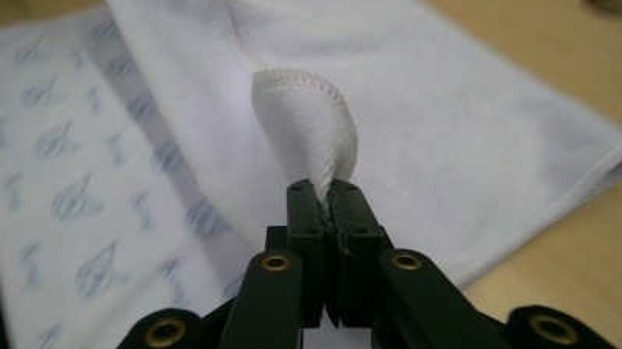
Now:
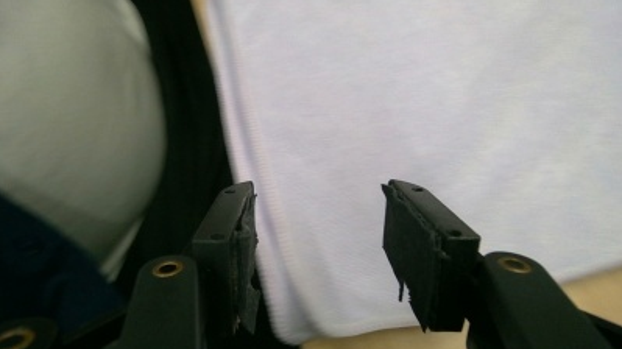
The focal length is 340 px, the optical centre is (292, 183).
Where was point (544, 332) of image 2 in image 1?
on the gripper
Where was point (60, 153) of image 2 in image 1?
out of view
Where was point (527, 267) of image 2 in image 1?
on the gripper
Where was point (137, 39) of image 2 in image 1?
out of view
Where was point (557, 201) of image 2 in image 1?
hidden
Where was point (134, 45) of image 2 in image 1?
out of view
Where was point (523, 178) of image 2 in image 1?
hidden
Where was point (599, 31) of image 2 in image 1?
[379, 75]
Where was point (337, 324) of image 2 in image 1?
out of view
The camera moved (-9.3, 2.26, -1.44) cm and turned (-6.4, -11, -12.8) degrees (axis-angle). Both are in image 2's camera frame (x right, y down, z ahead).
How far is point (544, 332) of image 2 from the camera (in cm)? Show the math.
In image 1: it moves with the camera, so can't triangulate
Estimated depth ≈ 5.1 cm
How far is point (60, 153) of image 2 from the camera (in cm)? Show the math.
In image 1: out of view, so can't triangulate
Estimated depth ≈ 22.8 cm
